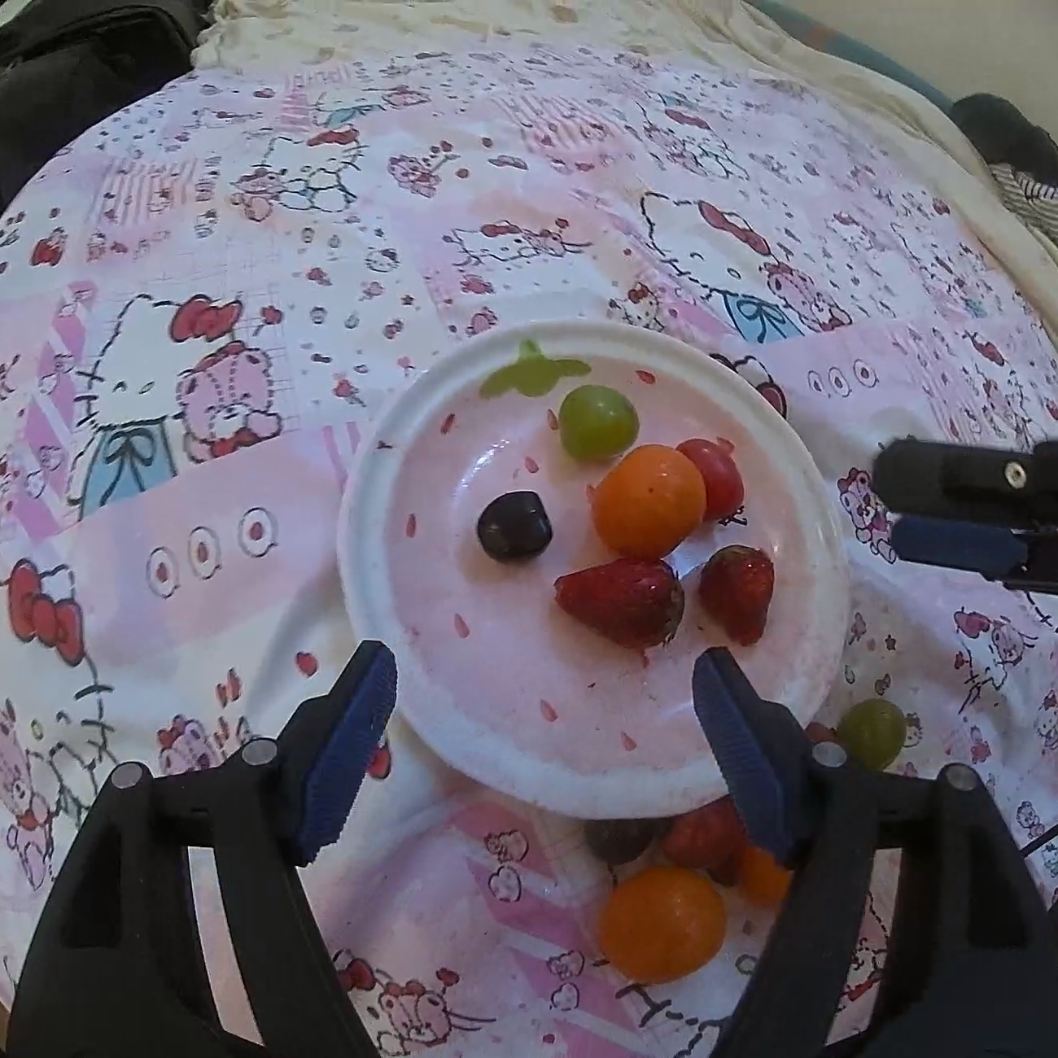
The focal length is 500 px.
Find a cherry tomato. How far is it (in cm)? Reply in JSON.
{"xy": [723, 479], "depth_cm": 19.2}
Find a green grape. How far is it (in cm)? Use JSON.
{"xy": [596, 417], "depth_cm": 19.1}
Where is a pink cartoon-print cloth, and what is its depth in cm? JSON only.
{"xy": [157, 373], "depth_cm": 17.0}
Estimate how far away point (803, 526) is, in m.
0.198
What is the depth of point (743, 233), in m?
0.277
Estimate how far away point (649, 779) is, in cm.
14.3
